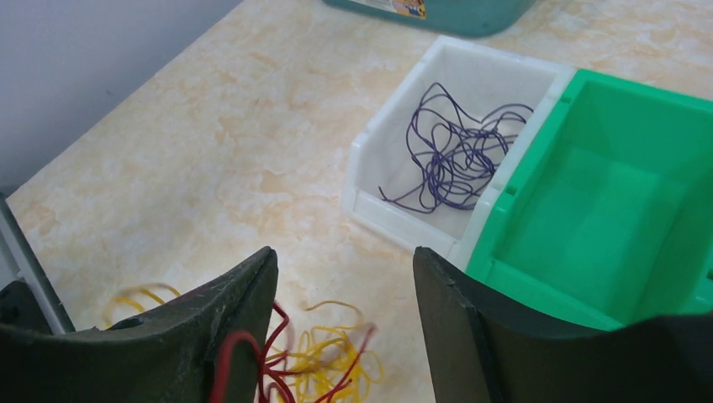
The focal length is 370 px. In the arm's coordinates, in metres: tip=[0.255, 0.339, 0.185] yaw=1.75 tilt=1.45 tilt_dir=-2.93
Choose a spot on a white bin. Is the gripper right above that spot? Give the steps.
White bin: pixel (491, 77)
Where the gripper would land: (398, 343)
Offset right in the image ≈ 0.105 m
Offset up in the image ≈ 0.205 m
Image right, in the arm's axes = (cos(yaw), sin(yaw)) = (cos(1.75), sin(1.75)) = (-0.178, 0.984)
Image up, in the arm's axes = (-sin(yaw), cos(yaw)) = (-0.984, -0.178)
Move = offset right × image right + offset up × image up = 0.105 × (-0.178, 0.984) + 0.205 × (-0.984, -0.178) = (-0.220, 0.067) m
Target = tip + move = (0.255, 0.339) + (-0.220, 0.067) = (0.035, 0.406) m
Length of the move = √((-0.220)² + 0.067²) = 0.230 m
Lined up (within 0.02 m)? 0.230 ≥ 0.02, so no
